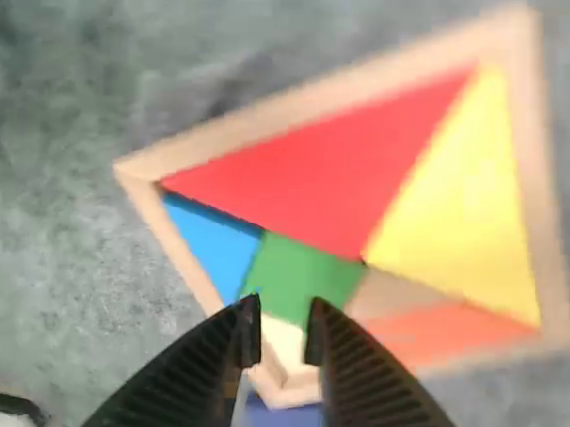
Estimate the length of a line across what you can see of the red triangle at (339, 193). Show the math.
Physical size ≈ 4.5 cm
Edge pixels: (314, 123), (360, 250)
Apparent size = √((360 - 314)² + (250 - 123)²) = 135 px
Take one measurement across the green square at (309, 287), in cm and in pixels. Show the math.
Physical size ≈ 3.6 cm
Edge pixels: (252, 267), (347, 300)
Apparent size = √((347 - 252)² + (300 - 267)²) = 101 px
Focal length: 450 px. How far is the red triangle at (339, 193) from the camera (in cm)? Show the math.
Depth = focal length × physical size / apparent size = 450 × 4.5 / 135 = 15.0 cm
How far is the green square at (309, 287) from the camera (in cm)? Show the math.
Depth = focal length × physical size / apparent size = 450 × 3.6 / 101 = 16.0 cm
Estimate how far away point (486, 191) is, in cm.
13.9
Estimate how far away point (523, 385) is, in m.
0.190
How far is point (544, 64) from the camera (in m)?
0.127
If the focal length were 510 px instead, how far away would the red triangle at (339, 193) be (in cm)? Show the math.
Depth = focal length × physical size / apparent size = 510 × 4.5 / 135 = 17.0 cm
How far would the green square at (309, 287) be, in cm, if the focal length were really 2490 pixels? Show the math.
Depth = focal length × physical size / apparent size = 2490 × 3.6 / 101 = 88.8 cm
